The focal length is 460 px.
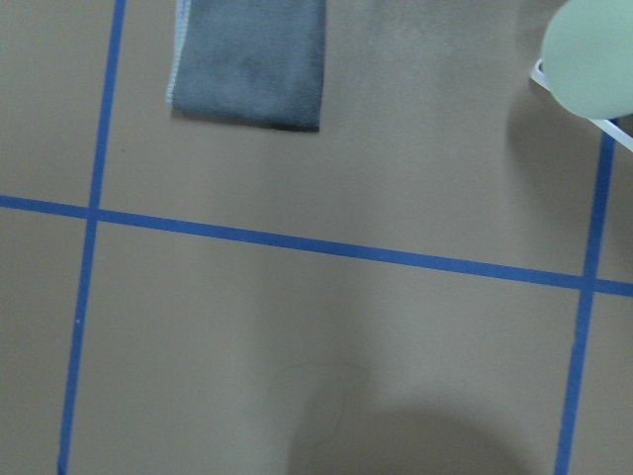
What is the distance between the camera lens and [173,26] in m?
0.378

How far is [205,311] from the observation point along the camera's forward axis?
37.6 centimetres

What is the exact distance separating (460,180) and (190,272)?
0.228m

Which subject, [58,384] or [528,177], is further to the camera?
[58,384]

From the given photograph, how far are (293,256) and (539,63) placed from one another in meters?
0.236

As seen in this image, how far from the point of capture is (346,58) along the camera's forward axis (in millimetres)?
361

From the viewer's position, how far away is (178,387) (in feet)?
1.244

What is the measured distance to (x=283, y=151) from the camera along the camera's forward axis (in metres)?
0.368

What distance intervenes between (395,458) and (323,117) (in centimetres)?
27.4

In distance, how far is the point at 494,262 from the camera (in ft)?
1.140

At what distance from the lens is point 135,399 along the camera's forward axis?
1.260 feet

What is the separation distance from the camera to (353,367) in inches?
14.22

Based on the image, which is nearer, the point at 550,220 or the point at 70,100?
the point at 550,220

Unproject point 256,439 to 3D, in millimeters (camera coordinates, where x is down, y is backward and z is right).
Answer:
(165, -371, -50)

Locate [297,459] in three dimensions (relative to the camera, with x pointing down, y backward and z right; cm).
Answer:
(18.0, -36.7, -1.6)

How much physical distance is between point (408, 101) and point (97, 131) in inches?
10.22

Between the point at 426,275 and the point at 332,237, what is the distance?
0.259 ft

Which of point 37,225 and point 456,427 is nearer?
point 456,427

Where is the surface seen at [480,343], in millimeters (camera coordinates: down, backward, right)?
(82, -349, 124)

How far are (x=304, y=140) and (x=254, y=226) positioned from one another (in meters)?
0.080

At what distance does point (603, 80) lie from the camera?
260mm
